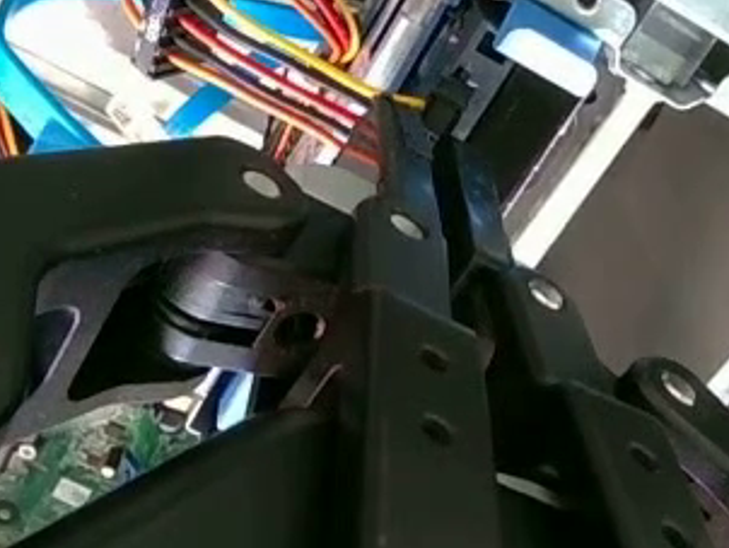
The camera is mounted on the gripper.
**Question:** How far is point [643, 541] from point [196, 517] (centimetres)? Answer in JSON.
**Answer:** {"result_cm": 3.9}

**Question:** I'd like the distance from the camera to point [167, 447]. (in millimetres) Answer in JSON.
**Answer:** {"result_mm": 368}

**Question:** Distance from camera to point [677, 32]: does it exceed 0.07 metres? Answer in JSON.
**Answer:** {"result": true}

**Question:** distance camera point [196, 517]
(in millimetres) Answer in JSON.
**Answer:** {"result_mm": 76}

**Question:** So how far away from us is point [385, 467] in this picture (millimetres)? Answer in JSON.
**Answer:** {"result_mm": 80}

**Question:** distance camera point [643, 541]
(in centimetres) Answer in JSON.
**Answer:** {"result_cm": 8.5}

